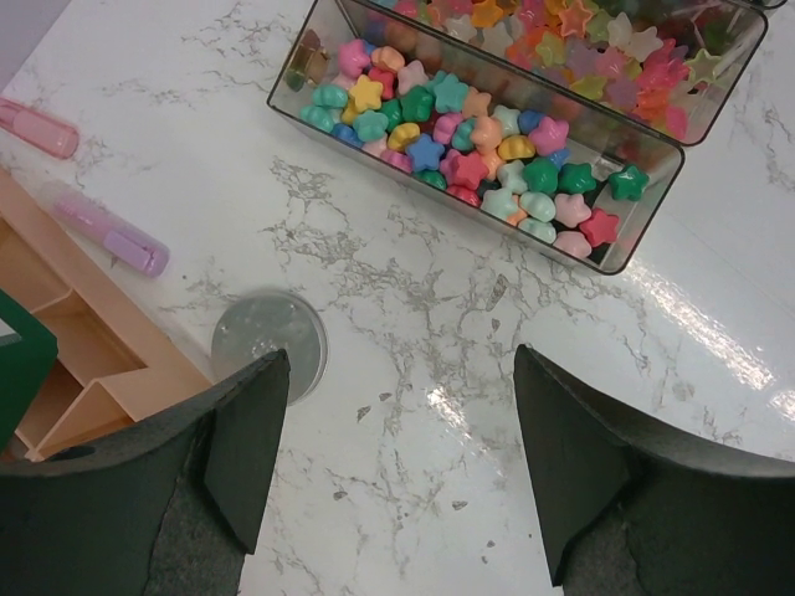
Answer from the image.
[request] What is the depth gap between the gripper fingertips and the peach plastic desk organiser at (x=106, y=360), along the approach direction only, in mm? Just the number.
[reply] 102
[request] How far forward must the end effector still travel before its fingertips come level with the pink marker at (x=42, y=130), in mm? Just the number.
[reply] 260
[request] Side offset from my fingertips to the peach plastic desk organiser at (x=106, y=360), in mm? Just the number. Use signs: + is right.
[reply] -207
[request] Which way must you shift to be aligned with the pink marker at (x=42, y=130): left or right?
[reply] left
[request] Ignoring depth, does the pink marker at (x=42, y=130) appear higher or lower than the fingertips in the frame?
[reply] higher
